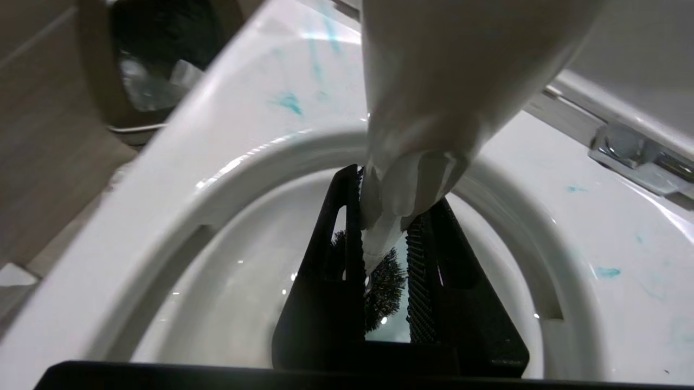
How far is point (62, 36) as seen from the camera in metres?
0.436

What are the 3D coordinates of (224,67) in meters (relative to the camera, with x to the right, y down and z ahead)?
(-0.088, -0.091, 0.248)

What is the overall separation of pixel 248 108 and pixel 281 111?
0.022m

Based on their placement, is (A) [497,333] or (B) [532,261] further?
(B) [532,261]

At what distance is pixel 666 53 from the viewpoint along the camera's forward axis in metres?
0.176

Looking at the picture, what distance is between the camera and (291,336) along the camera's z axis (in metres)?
0.070

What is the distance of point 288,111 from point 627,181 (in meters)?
0.240

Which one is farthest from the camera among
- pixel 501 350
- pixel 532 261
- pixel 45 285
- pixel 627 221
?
pixel 532 261

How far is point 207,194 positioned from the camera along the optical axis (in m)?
0.224

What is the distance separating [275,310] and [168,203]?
165mm

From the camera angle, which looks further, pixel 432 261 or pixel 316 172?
pixel 316 172

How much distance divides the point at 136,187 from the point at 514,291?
11.55 inches

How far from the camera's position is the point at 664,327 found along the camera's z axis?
0.707 feet

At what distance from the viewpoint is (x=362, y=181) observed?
10.4 centimetres

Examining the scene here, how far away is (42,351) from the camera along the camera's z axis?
187 millimetres

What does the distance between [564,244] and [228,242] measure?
0.245 m

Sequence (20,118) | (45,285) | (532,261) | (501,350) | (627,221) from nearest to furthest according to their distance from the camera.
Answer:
(501,350)
(45,285)
(627,221)
(532,261)
(20,118)

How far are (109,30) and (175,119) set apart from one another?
27.0cm

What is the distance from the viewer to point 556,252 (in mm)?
237

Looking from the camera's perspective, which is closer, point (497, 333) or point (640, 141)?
point (497, 333)

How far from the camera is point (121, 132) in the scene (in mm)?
359

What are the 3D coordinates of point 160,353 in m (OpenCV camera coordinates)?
(-0.139, 0.118, 0.256)

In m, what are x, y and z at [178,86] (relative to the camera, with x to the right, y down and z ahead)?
(-0.221, -0.141, 0.454)
